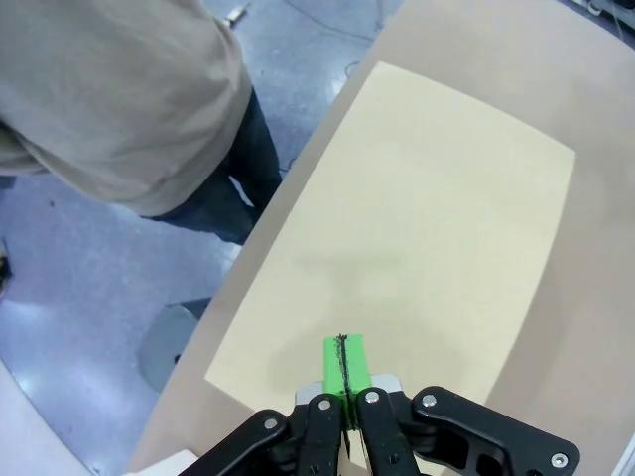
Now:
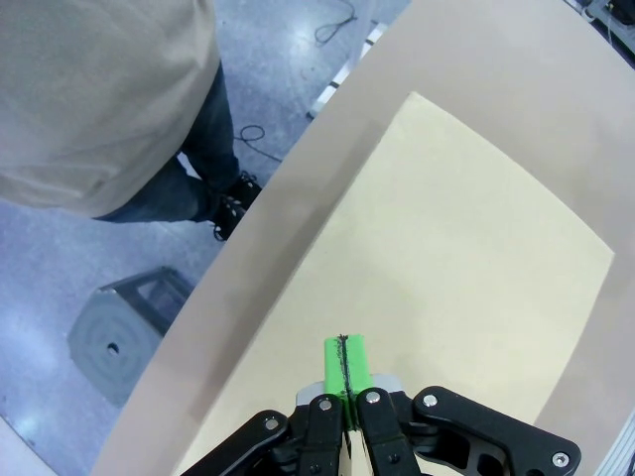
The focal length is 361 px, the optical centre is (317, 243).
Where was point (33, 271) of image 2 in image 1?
[103, 309]
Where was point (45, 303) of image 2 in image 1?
[115, 339]
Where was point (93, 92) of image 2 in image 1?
[162, 104]
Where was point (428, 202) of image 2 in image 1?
[397, 129]
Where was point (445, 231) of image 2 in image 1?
[414, 147]
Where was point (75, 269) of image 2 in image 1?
[144, 305]
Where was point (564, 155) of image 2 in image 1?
[543, 109]
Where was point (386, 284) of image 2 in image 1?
[373, 185]
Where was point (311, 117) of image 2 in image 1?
hidden
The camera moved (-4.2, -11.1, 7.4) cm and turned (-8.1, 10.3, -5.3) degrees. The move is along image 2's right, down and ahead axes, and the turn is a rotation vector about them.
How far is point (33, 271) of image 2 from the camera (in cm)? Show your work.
In image 1: (103, 309)
Lens distortion: too large to triangulate
Depth by eye ≈ 124.8 cm
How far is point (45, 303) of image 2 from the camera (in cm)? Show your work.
In image 1: (115, 339)
Lens distortion: too large to triangulate
Depth by eye ≈ 124.0 cm
